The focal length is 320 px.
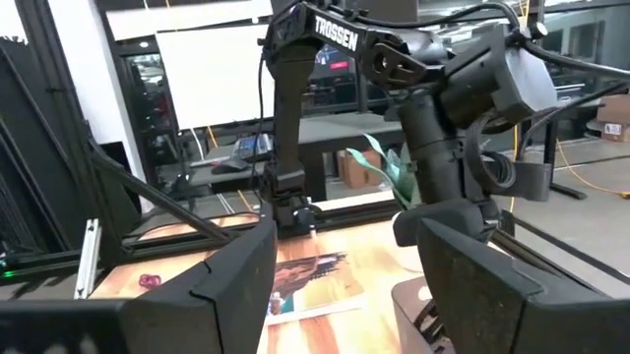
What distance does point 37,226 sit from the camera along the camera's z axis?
2243mm

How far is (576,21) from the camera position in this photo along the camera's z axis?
11.695 feet

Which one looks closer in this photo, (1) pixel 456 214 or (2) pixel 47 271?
(1) pixel 456 214

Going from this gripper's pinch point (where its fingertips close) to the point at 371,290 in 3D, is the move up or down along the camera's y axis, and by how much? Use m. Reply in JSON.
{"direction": "down", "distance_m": 0.156}

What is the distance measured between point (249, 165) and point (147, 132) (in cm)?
286.4

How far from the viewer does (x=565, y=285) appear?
0.062 meters

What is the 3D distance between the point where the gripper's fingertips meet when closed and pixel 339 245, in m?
0.527

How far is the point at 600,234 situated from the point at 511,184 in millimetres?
2390

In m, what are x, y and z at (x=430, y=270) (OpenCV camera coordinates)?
(0.033, 0.028, 0.095)

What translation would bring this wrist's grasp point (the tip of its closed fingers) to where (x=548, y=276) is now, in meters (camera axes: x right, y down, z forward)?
(0.037, 0.003, -0.044)

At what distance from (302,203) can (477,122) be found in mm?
461

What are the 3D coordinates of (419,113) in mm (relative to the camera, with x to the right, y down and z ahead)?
(102, -64, 329)

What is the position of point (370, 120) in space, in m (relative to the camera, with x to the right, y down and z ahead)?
(0.199, -0.224, 1.291)

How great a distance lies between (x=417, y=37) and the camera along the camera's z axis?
0.338 metres

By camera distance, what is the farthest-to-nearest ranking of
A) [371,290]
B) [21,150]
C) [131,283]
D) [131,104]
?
[131,104] → [21,150] → [131,283] → [371,290]

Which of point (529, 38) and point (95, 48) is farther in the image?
point (95, 48)

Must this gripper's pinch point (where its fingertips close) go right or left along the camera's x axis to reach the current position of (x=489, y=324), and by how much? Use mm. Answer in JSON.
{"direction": "right", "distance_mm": 26}

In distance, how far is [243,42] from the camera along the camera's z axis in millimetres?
2814

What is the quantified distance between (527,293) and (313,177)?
1017mm

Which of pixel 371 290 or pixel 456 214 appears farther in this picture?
pixel 371 290

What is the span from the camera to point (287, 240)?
0.661 meters

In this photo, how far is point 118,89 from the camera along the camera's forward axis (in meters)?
3.060

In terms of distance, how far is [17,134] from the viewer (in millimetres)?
2163

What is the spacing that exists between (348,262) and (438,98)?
0.338 m

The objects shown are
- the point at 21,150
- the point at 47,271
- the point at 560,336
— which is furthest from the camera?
the point at 21,150

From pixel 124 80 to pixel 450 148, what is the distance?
12.070 ft

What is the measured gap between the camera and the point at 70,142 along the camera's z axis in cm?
57.0
